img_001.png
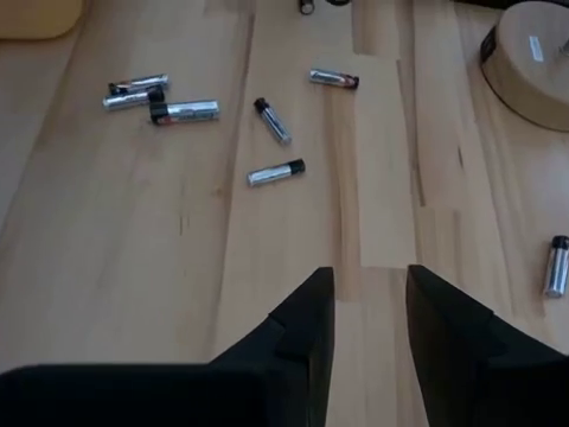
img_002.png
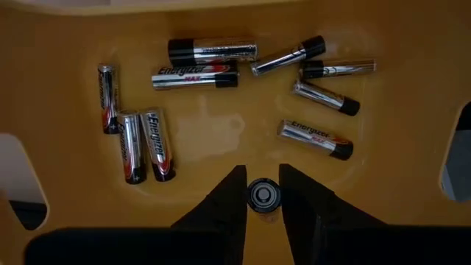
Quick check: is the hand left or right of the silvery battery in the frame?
right
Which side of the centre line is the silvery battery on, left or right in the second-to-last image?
right
